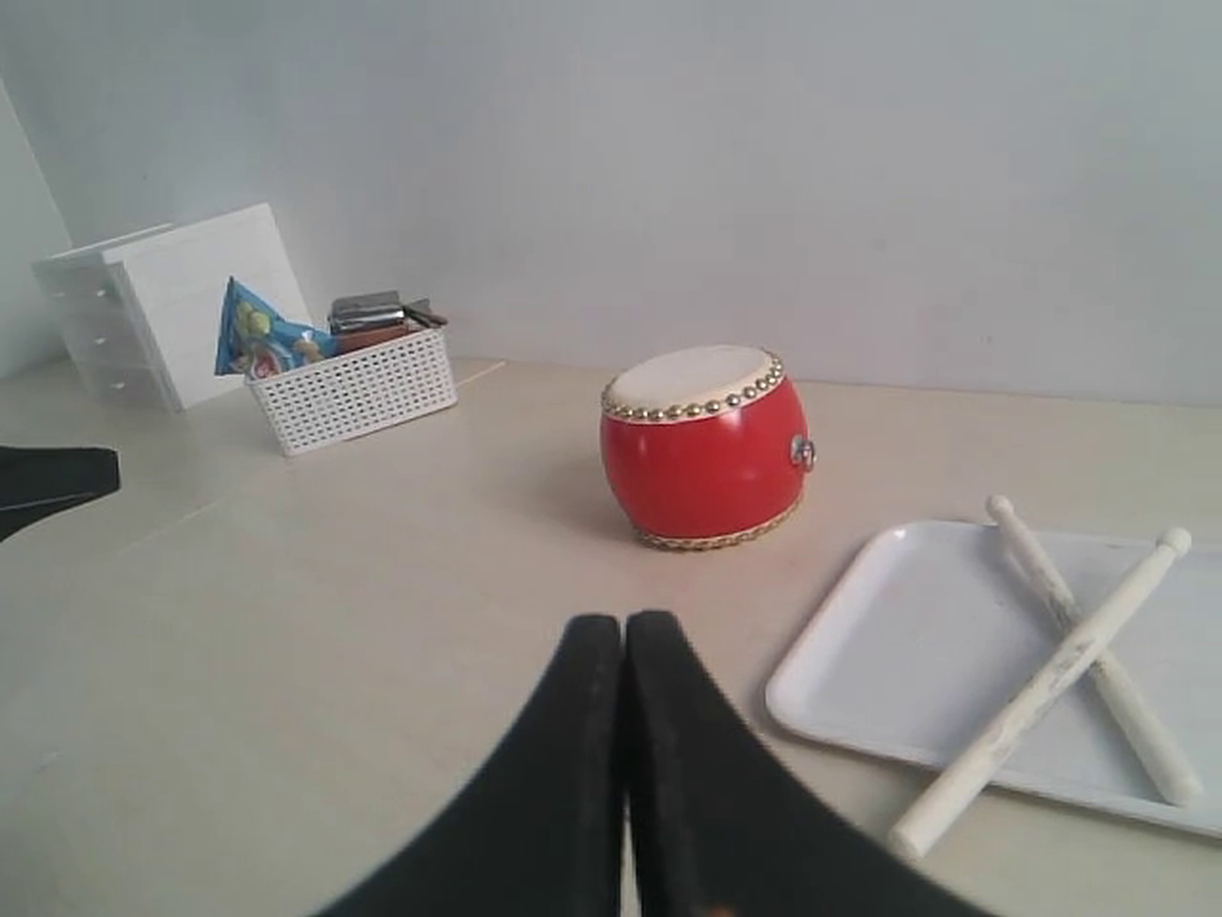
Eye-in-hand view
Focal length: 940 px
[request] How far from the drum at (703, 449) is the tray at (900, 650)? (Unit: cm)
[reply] 16.6 cm or so.
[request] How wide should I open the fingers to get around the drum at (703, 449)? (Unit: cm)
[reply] 13.5 cm
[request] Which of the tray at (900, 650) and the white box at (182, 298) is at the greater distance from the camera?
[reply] The white box, I'd say.
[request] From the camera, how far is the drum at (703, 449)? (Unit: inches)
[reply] About 22.7 in from the camera.
